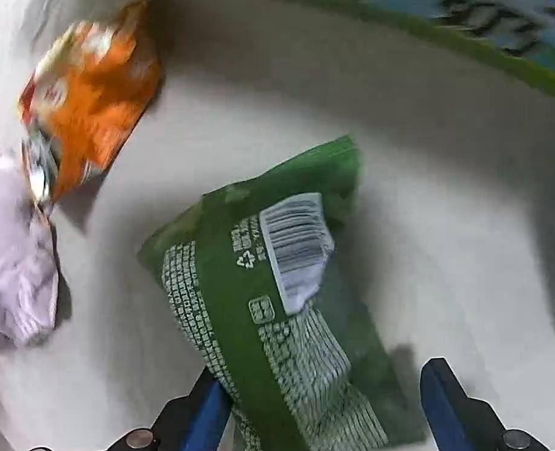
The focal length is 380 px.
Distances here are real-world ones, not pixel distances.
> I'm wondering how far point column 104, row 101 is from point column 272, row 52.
7.6cm
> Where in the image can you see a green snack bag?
column 281, row 305
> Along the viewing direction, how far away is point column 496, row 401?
12.1cm
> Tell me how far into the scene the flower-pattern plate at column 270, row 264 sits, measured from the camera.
flower-pattern plate not found
